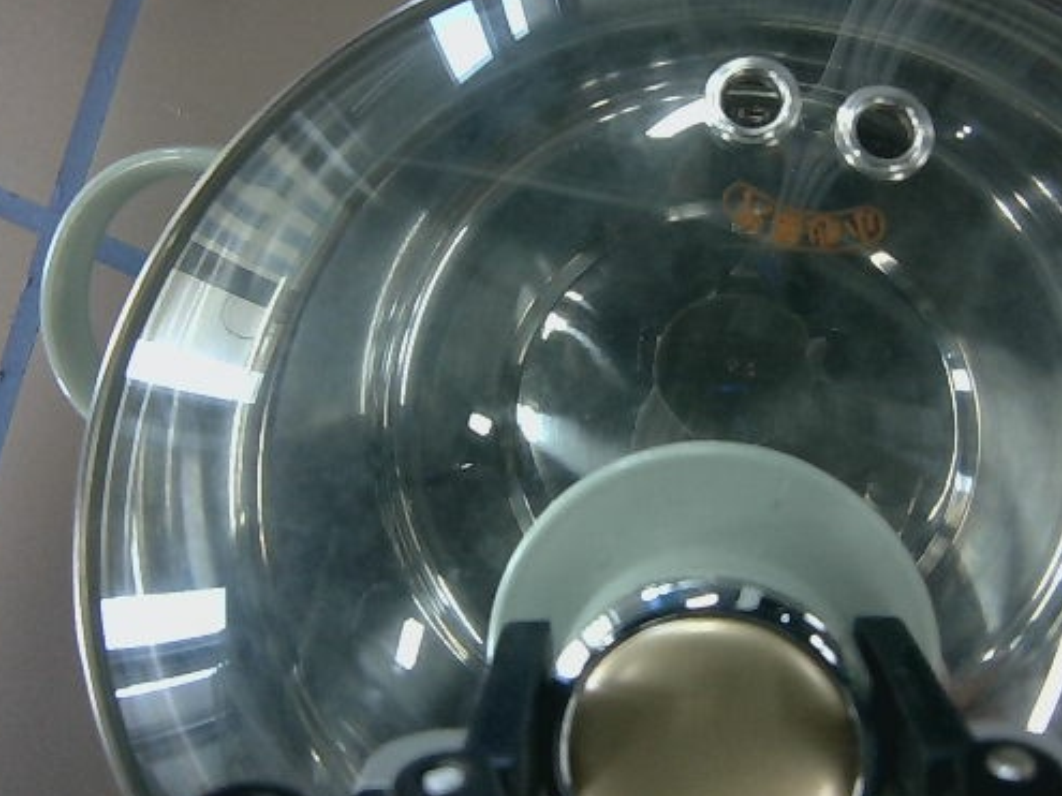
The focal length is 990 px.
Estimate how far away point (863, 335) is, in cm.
26.5
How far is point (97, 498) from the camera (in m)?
0.191
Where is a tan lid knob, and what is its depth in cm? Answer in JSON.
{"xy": [717, 739], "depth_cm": 13.1}
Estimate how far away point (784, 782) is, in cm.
12.9
